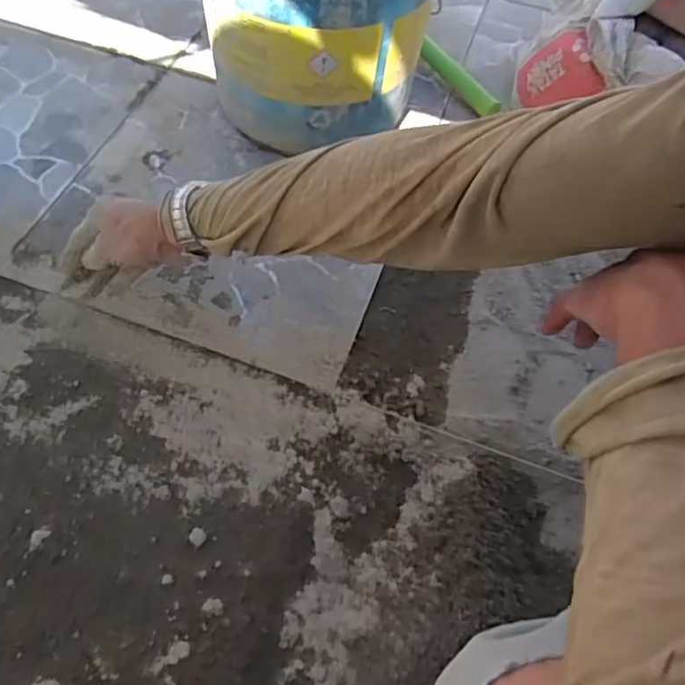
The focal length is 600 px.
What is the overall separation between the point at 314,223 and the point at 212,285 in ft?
0.918

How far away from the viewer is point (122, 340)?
0.643 meters

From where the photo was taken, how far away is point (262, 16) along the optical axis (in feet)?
2.011

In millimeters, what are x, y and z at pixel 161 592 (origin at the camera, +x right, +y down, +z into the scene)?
(-158, 215, 533)

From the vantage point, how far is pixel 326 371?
644mm

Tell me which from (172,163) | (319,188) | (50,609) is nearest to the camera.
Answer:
(319,188)

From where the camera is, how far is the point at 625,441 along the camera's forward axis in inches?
9.97

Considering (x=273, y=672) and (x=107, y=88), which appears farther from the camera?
(x=107, y=88)

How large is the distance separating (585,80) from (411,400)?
471 mm

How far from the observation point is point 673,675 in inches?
8.03

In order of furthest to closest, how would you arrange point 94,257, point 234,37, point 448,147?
point 234,37 > point 94,257 > point 448,147

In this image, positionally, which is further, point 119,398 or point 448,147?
point 119,398

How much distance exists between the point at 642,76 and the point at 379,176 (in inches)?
18.44

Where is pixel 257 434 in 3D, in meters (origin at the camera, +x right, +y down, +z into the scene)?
(-0.086, 0.091, 0.608)

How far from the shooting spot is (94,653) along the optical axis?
19.87 inches

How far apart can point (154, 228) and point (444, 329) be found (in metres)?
0.340

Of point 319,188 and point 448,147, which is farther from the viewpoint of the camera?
point 319,188

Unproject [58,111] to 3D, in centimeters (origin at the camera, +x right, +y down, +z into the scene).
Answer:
(-39.0, -31.9, 79.8)

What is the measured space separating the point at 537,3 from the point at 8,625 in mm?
1136

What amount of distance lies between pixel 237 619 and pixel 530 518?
28.9 cm

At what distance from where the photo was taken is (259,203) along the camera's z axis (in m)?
0.449

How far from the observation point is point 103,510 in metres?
0.565

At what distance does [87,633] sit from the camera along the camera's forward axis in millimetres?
511
